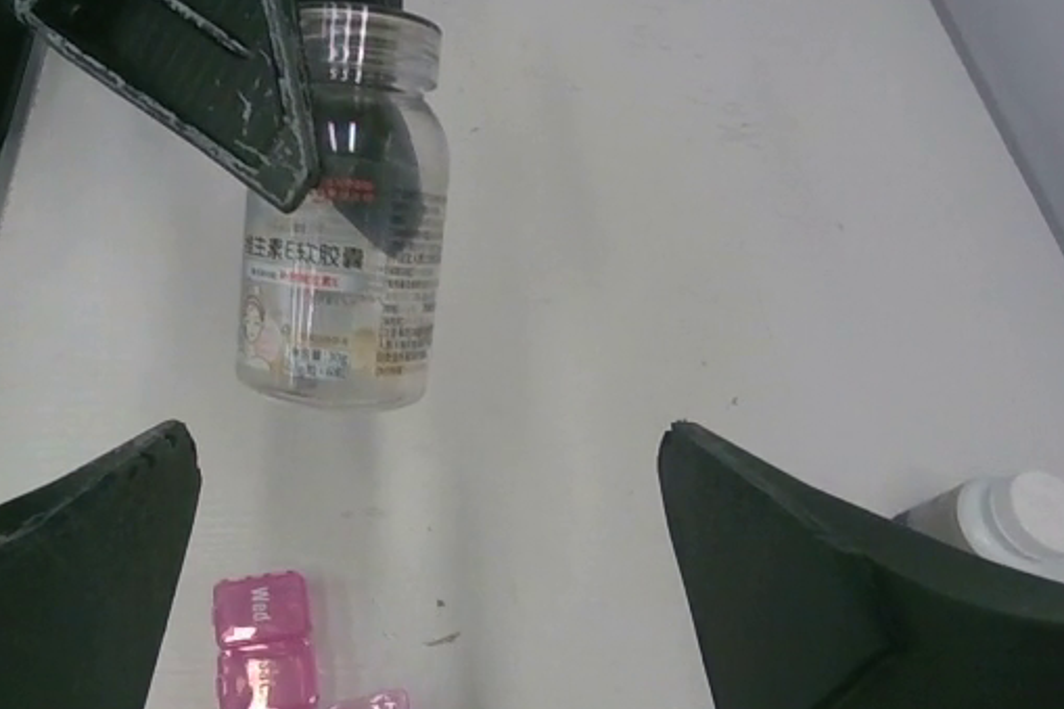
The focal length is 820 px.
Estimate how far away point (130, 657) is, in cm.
11.8
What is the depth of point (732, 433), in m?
0.46
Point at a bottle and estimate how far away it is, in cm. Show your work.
Pixel: (339, 281)
Endpoints: (328, 407), (363, 4)
Size in pixels = sqrt((363 - 328)^2 + (407 - 4)^2) = 405 px
True size: about 9.3 cm
Distance from the camera = focal length * true size / size in pixels = 820 * 9.3 / 405 = 18.8 cm
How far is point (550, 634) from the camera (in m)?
0.38
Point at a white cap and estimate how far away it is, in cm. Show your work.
Pixel: (1035, 511)
Endpoints: (1029, 473), (1049, 557)
Size in pixels = sqrt((1049 - 1029)^2 + (557 - 473)^2) = 86 px
True size: about 3.7 cm
Distance from the camera = focal length * true size / size in pixels = 820 * 3.7 / 86 = 35.3 cm
